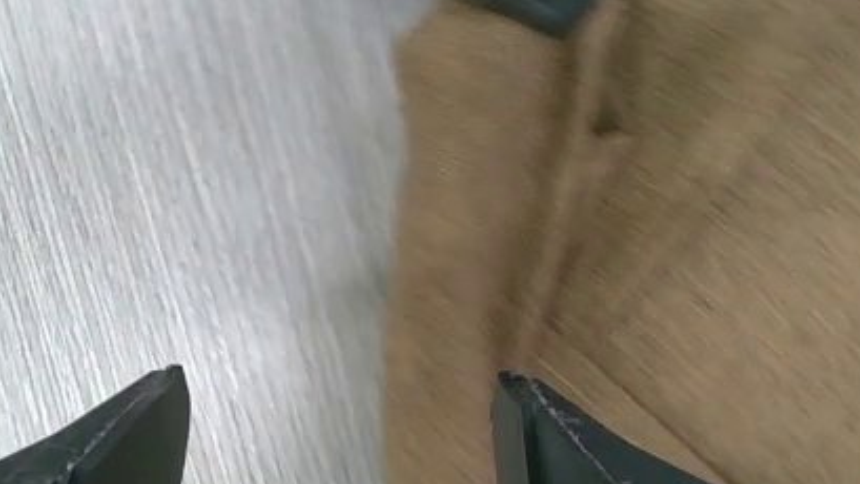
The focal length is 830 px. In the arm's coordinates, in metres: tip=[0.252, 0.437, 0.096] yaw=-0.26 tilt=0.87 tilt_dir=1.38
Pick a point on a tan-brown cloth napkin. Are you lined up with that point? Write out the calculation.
Tan-brown cloth napkin: pixel (728, 211)
Spot straight below the gripper: (369, 364)
Gap right in the picture ~ 0.093 m
Gap up in the picture ~ 0.041 m
Picture right, in the arm's axes = (cos(yaw), sin(yaw)) = (cos(-0.26), sin(-0.26)) = (0.966, -0.257)
Picture up, in the arm's axes = (-sin(yaw), cos(yaw)) = (0.257, 0.966)
Move = gap right * picture right + gap up * picture up = 0.093 * (0.966, -0.257) + 0.041 * (0.257, 0.966) = (0.100, 0.016) m
Target = tip + move = (0.252, 0.437) + (0.100, 0.016) = (0.352, 0.453) m
Length of the move = sqrt(0.100**2 + 0.016**2) = 0.101 m
Lined up (within 0.02 m)? 0.101 >= 0.02, so no
